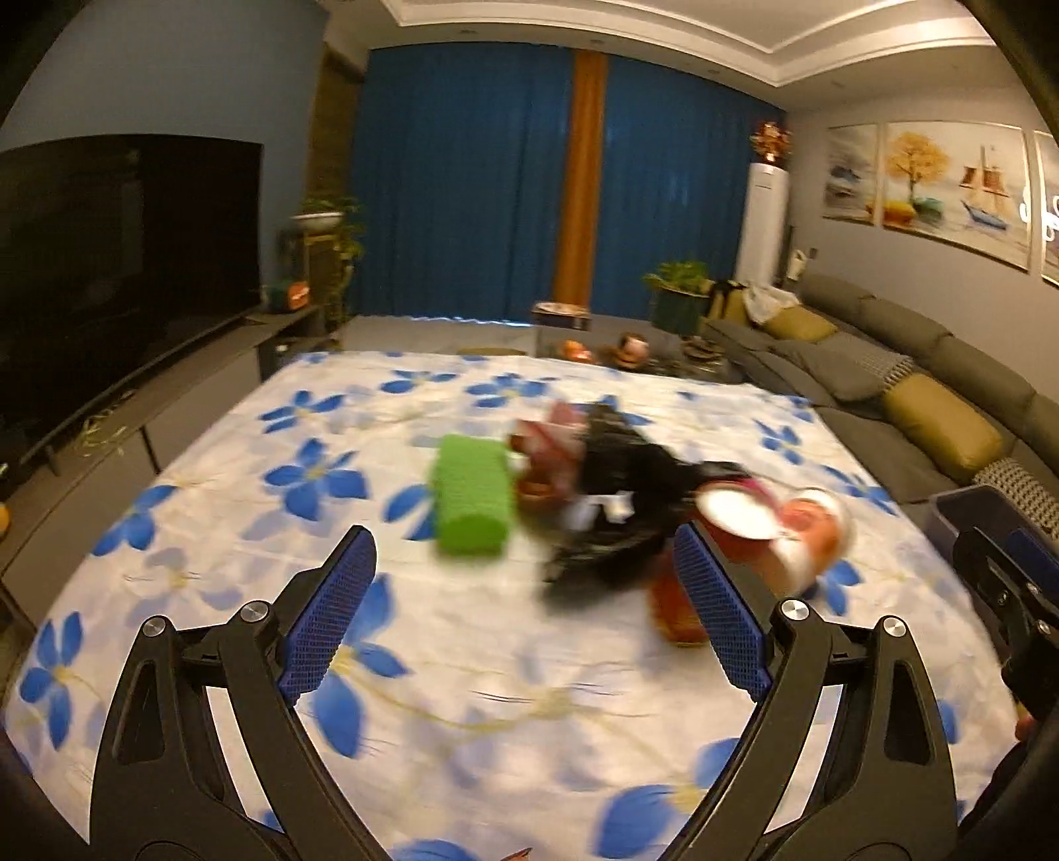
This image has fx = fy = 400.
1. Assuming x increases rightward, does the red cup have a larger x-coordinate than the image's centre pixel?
yes
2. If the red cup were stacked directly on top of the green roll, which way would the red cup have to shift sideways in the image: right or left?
left
